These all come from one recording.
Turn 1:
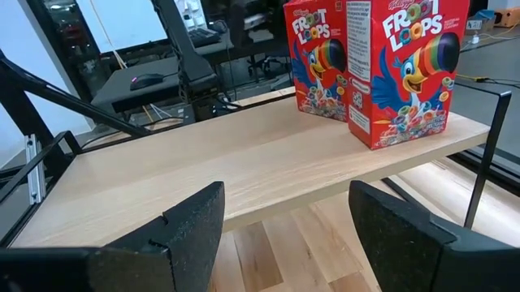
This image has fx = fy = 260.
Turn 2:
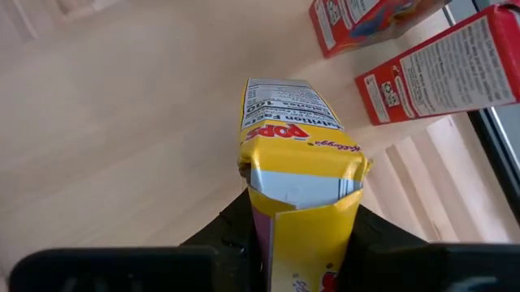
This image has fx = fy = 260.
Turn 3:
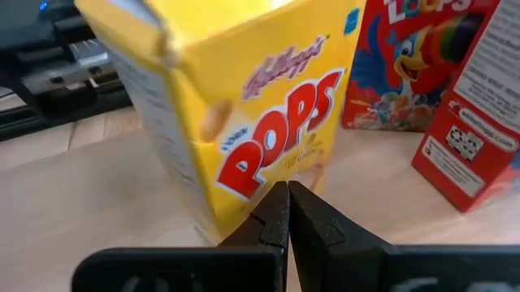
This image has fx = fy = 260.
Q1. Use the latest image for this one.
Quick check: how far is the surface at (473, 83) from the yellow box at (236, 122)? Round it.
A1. 4 inches

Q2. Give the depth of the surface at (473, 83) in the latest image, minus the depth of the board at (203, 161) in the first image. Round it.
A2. -6 inches

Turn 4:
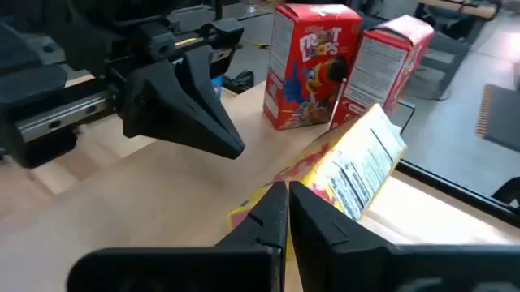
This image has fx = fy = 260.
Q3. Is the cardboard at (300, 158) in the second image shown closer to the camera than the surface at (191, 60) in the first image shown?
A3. yes

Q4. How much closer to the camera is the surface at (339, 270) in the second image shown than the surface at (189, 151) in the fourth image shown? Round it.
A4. 7 inches

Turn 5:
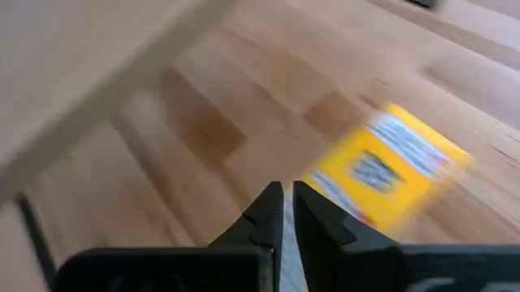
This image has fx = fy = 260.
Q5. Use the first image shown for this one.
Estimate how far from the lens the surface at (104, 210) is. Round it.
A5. 9 inches

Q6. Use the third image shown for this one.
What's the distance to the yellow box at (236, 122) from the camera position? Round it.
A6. 3 inches

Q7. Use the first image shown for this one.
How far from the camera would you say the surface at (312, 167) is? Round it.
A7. 9 inches

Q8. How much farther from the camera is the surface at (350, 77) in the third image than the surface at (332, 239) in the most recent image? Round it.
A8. 4 inches

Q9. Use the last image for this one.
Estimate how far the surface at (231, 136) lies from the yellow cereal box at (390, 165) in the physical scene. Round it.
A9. 5 inches

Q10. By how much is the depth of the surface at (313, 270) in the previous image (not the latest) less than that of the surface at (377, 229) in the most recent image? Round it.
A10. 4 inches

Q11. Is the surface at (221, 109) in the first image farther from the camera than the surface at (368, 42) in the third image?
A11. yes

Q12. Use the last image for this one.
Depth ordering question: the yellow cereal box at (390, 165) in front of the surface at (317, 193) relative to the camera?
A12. no

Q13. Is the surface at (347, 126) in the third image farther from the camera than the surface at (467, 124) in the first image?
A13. no

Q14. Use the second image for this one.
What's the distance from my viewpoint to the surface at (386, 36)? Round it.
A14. 8 inches

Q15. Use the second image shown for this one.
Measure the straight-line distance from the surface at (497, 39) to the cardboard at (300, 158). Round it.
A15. 4 inches

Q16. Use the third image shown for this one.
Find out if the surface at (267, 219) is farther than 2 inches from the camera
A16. yes

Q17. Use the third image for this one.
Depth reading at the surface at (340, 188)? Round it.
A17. 7 inches

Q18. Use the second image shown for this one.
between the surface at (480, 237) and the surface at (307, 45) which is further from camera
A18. the surface at (480, 237)

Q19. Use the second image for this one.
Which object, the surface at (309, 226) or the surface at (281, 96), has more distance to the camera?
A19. the surface at (281, 96)

